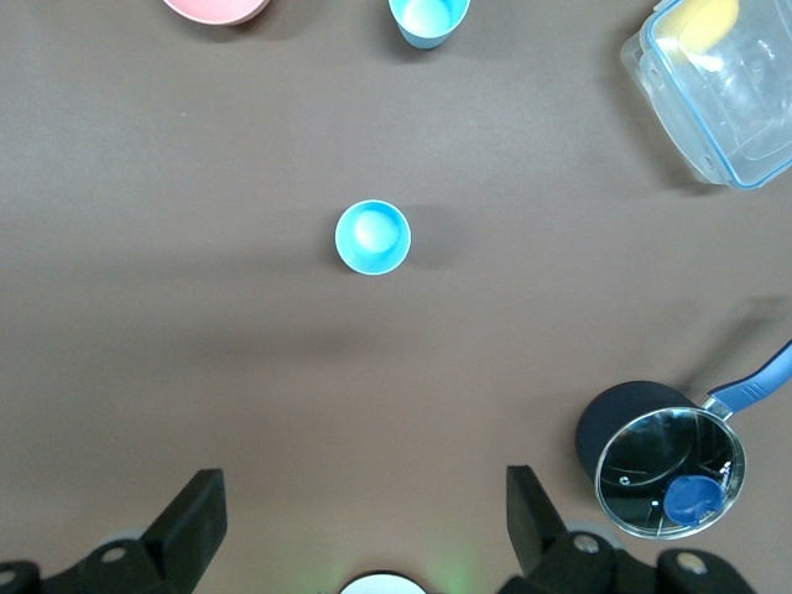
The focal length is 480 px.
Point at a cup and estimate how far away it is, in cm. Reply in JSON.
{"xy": [373, 232], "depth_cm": 56.0}
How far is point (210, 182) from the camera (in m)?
0.558
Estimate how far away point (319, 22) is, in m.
0.516
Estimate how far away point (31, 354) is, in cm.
61.1
